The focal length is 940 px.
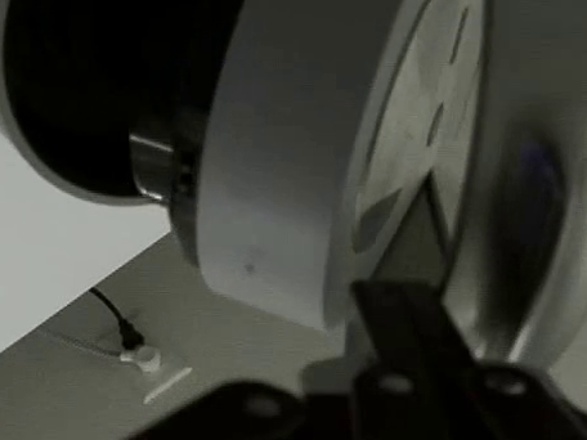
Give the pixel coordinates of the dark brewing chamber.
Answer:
(129, 3)

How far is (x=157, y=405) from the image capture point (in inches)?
42.61

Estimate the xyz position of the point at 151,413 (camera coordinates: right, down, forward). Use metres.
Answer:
(-0.165, 0.224, 1.076)

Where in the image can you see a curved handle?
(568, 54)

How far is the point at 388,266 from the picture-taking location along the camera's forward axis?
0.729ft

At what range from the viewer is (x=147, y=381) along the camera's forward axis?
3.610 ft

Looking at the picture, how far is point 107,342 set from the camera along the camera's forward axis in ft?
3.698

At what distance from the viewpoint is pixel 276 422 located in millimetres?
117

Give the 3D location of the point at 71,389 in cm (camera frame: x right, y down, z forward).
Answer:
(-26.5, 20.2, 110.5)

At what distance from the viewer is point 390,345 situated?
14.2 cm

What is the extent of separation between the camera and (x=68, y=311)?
3.794ft

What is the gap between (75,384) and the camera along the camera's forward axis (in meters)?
1.106
